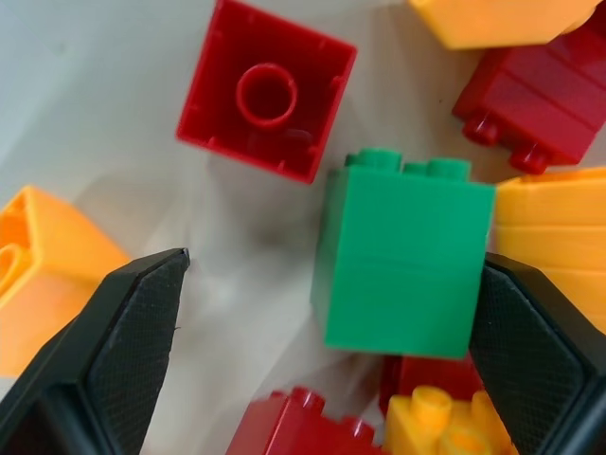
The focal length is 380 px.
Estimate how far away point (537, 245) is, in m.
0.09
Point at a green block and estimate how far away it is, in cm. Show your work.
Location: (401, 251)
Edge pixels: (387, 352), (414, 163)
Apparent size = √((414 − 387)² + (352 − 163)²) = 191 px
True size ≈ 4.4 cm
Depth = focal length × true size / apparent size = 380 × 4.4 / 191 = 8.8 cm
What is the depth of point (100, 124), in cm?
10.3
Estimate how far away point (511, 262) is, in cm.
8.6
